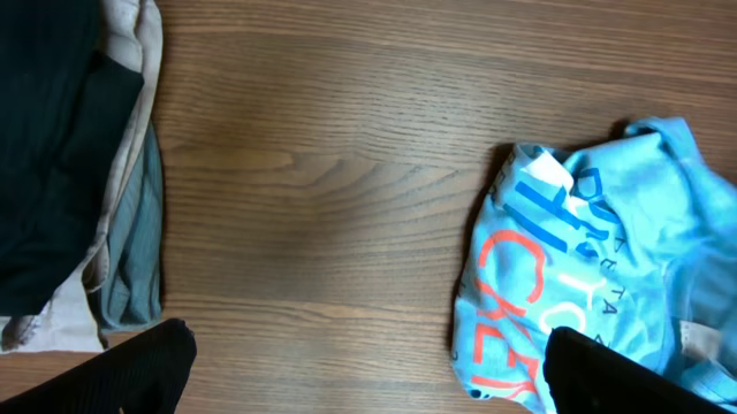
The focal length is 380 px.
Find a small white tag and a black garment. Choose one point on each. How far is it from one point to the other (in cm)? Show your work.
Small white tag: pixel (699, 337), depth ≈ 30.9 cm
Black garment: pixel (70, 91), depth ≈ 17.6 cm
Offset in the image plane ≈ 44.8 cm
Depth offset = 30.9 - 17.6 = 13.3 cm
Distance = sqrt(offset in the image plane^2 + depth offset^2) = sqrt(44.8^2 + 13.3^2) = 46.7 cm
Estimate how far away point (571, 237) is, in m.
0.28
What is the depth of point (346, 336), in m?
0.32
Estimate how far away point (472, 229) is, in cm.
31.5
